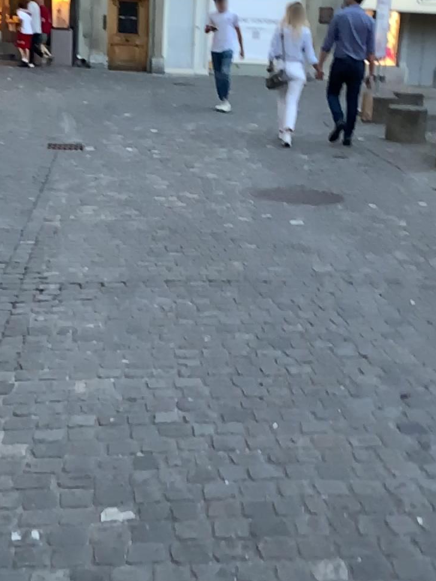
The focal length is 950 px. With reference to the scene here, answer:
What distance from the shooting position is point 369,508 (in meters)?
2.70

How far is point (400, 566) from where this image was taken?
7.97ft

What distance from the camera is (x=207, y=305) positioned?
14.8ft

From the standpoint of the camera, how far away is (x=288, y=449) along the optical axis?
9.98 feet

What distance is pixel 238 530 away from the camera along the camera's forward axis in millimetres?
2566

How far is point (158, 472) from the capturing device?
2.88 metres

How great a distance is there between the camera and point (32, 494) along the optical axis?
274cm

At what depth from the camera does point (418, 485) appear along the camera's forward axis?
285 centimetres

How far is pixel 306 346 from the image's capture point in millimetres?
4011
